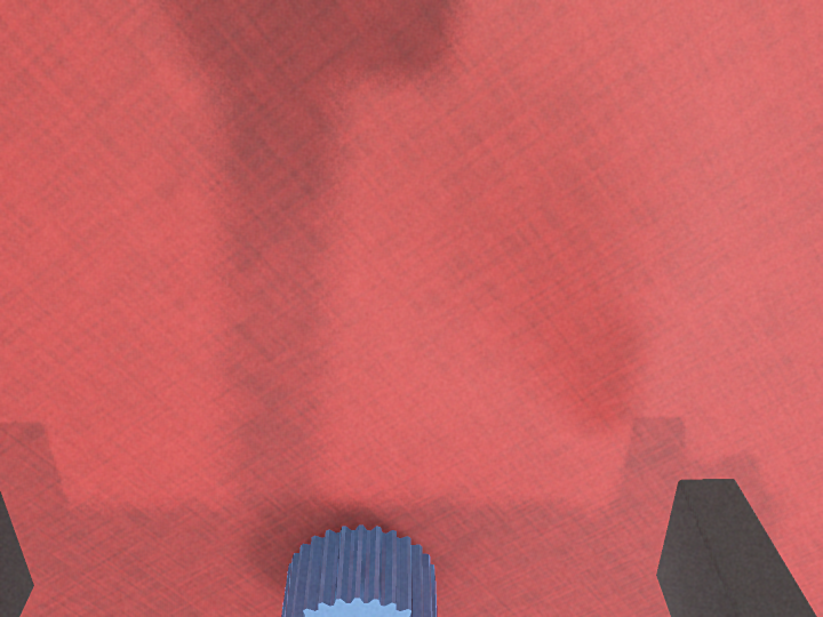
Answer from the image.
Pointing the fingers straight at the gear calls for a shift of 0.1 inches right and 0.9 inches down.
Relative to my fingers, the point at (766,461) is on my right.
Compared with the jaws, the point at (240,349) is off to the left.
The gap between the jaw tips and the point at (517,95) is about 3.0 inches.
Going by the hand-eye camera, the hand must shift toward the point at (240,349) up.
